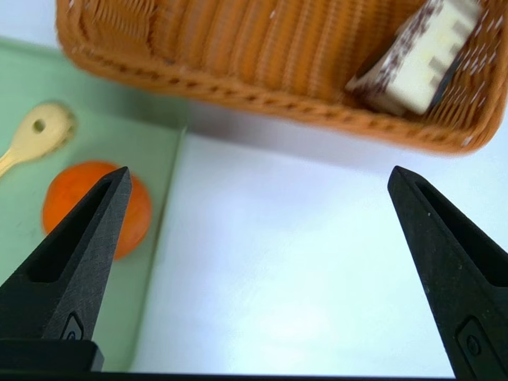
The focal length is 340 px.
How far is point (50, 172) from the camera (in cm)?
29.2
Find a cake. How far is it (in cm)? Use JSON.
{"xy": [417, 63], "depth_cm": 22.4}
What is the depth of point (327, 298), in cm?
30.3
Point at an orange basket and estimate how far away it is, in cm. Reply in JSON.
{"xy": [290, 106], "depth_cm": 21.5}
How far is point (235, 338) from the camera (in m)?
0.296
